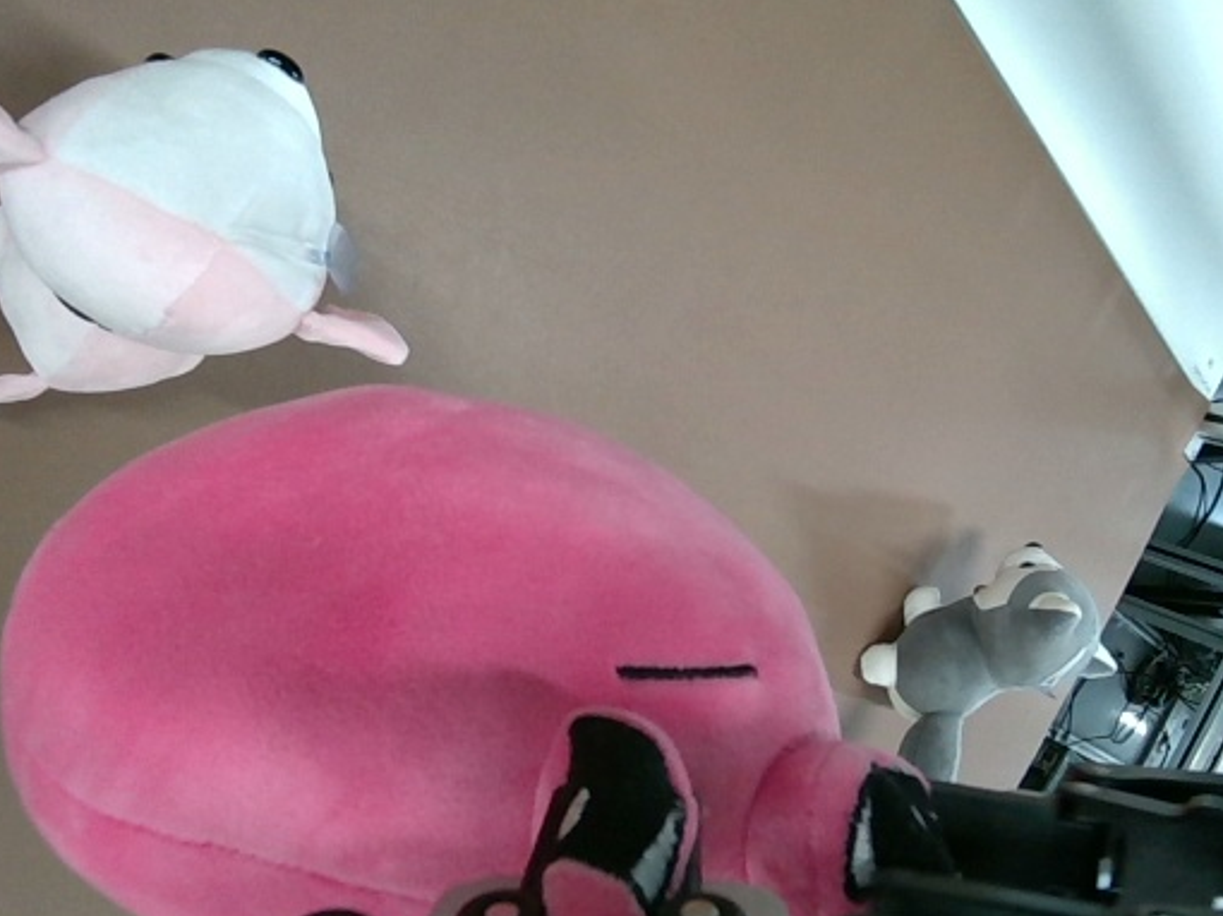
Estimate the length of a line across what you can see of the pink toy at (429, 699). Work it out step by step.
Real size: about 17.6 cm
Edges: (26, 571), (924, 856)
Apparent size = sqrt((924 - 26)^2 + (856 - 571)^2) = 942 px
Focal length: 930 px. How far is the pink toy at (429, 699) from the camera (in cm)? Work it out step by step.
Distance = focal length * real size / apparent size = 930 * 17.6 / 942 = 17.4 cm
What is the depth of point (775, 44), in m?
0.60
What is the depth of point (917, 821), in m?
0.16
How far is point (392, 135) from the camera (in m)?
0.48
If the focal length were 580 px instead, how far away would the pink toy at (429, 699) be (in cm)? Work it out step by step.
Distance = focal length * real size / apparent size = 580 * 17.6 / 942 = 10.8 cm
